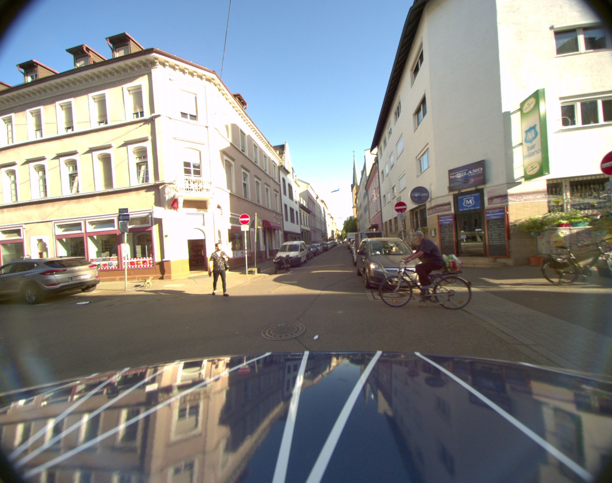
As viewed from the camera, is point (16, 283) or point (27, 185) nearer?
point (16, 283)

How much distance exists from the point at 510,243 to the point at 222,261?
10867 millimetres

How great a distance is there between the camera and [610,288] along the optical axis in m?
5.36

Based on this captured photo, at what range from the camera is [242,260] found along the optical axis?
1530 centimetres

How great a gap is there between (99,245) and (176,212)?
18.5ft

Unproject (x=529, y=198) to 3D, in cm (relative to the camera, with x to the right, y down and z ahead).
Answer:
(862, -176, 831)

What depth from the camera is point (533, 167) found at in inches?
312

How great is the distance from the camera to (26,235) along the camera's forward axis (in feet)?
42.7

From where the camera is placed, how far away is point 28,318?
6.18 meters

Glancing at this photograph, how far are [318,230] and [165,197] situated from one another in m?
47.2

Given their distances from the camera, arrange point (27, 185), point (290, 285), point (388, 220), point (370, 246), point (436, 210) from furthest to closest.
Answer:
point (388, 220) → point (27, 185) → point (436, 210) → point (290, 285) → point (370, 246)

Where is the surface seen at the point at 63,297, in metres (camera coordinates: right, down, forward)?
(-10.43, 2.30, 9.20)

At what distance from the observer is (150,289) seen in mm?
9530

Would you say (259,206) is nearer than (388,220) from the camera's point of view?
Yes

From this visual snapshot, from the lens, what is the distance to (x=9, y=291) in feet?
25.7

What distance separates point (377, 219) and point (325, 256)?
11403 mm

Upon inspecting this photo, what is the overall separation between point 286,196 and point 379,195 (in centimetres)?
1226

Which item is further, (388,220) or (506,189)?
(388,220)

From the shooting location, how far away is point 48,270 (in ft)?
25.8

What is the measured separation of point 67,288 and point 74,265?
3.22 ft

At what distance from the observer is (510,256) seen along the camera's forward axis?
27.7ft

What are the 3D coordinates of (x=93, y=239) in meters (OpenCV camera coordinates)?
(-12.42, -0.23, 12.50)

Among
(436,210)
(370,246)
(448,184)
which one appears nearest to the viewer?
(370,246)
